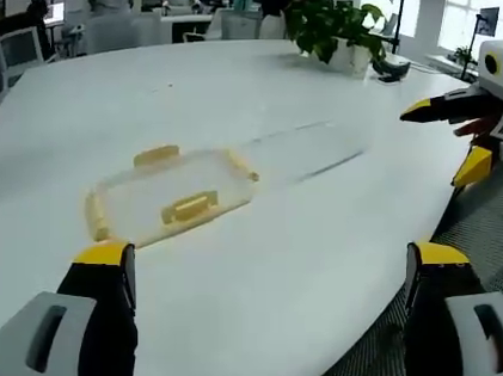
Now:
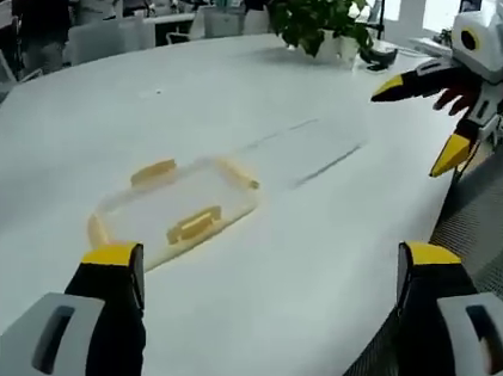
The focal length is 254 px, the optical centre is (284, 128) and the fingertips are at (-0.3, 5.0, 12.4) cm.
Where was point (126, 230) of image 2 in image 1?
[123, 207]
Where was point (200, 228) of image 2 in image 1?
[195, 211]
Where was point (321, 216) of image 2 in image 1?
[320, 212]
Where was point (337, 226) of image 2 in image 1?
[335, 223]
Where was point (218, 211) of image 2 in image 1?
[214, 196]
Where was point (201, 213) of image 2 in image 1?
[197, 195]
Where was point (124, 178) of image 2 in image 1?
[127, 158]
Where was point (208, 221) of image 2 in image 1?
[204, 205]
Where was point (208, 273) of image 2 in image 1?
[200, 256]
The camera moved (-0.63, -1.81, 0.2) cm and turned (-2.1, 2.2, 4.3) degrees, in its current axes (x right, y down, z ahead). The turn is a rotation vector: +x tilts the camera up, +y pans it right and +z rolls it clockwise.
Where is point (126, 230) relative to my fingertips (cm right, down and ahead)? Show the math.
Same point in image 1: (123, 207)
Lens distortion: too large to triangulate
Estimated depth ~ 21.8 cm
Right of the camera ~ -16.9 cm
Down from the camera ~ 11.0 cm
Offset = (right, down, depth) - fingertips = (-16.9, 11.0, 21.8) - (-0.3, 5.0, 12.4) = (-16.6, 6.0, 9.4) cm
Would the fingertips close on that exact spot? no
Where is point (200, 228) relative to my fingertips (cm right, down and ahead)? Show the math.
Same point in image 1: (195, 211)
Lens distortion: too large to triangulate
Estimated depth ~ 22.4 cm
Right of the camera ~ -8.2 cm
Down from the camera ~ 9.8 cm
Offset = (right, down, depth) - fingertips = (-8.2, 9.8, 22.4) - (-0.3, 5.0, 12.4) = (-7.9, 4.8, 10.0) cm
Would the fingertips close on that exact spot? no
